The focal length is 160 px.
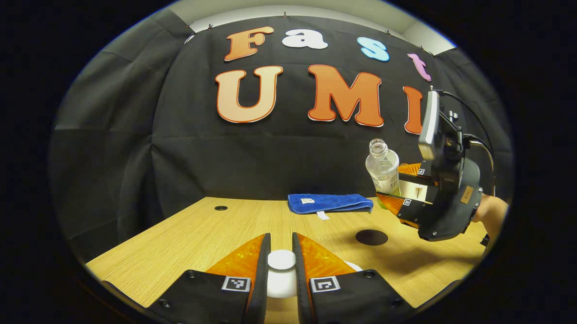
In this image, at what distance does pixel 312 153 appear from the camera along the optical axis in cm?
67.5

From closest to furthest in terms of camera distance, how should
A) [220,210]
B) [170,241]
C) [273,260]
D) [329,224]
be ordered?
[273,260], [170,241], [329,224], [220,210]

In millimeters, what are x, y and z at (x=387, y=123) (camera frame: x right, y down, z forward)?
(465, -207, 606)

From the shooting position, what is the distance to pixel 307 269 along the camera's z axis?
0.257ft

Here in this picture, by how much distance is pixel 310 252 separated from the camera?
0.102 metres

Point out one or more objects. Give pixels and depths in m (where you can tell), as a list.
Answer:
- blue cloth (329, 203): 0.607 m
- wooden table (211, 234): 0.355 m
- water bottle (383, 169)
- dark round coaster (371, 237): 0.354 m
- white teacup lid (280, 259): 0.095 m

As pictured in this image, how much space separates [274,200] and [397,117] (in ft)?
2.507

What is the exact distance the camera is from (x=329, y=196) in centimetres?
67.5

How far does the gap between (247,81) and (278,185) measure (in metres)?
0.573

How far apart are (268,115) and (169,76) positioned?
0.619 meters

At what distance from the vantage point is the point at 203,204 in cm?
58.6

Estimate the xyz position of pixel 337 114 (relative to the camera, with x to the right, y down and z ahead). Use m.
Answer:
(0.219, -0.240, 0.637)

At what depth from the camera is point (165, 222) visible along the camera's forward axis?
1.144ft

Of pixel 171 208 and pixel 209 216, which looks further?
pixel 171 208

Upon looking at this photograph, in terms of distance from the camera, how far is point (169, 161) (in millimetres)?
589

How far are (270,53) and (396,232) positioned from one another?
38.96 inches

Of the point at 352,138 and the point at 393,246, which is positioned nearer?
the point at 393,246

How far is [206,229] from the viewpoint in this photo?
38.1 centimetres
